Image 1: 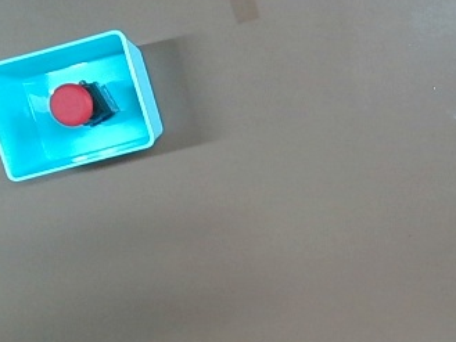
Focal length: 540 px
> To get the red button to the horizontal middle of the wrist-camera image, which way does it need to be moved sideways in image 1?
Right
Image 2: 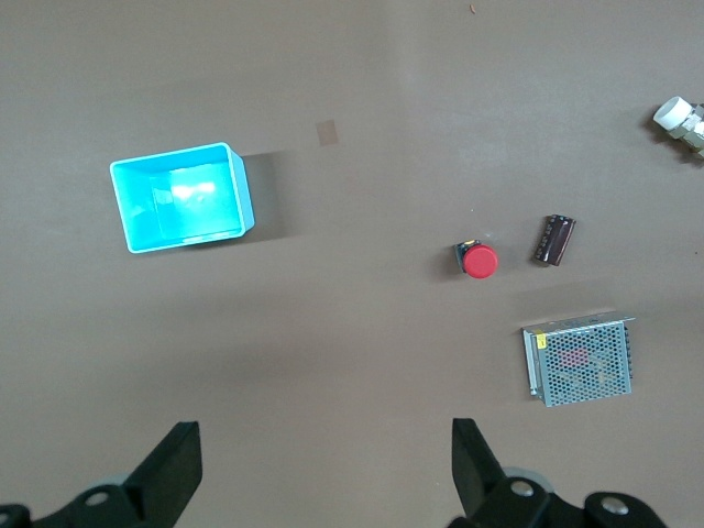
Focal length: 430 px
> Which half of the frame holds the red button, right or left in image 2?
Right
